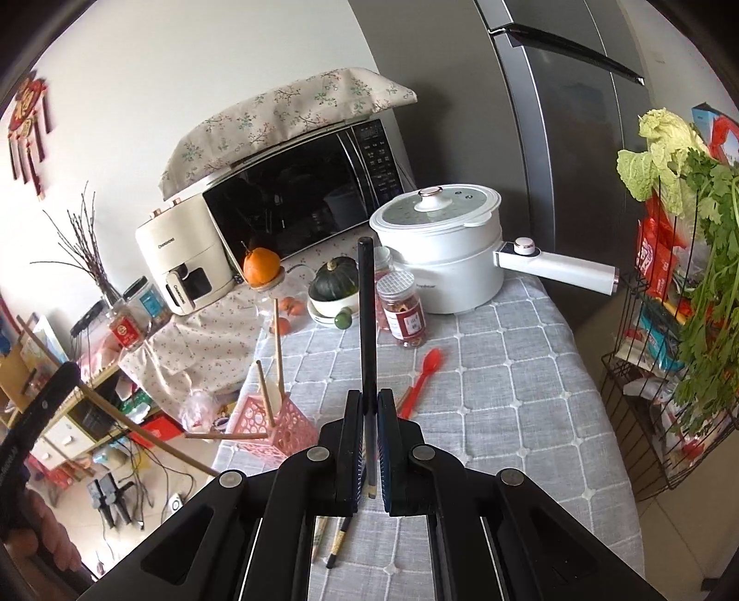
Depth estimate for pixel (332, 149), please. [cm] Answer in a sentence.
Pixel (332, 149) is at a depth of 54.2 cm.

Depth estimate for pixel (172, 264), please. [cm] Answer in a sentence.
Pixel (172, 264) is at a depth of 58.5 cm.

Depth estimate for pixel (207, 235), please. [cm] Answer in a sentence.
Pixel (207, 235) is at a depth of 62.6 cm.

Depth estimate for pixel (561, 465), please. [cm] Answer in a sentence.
Pixel (561, 465) is at a depth of 23.9 cm.

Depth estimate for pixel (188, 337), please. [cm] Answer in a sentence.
Pixel (188, 337) is at a depth of 67.9 cm.

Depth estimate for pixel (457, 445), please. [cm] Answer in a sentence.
Pixel (457, 445) is at a depth of 31.4 cm.

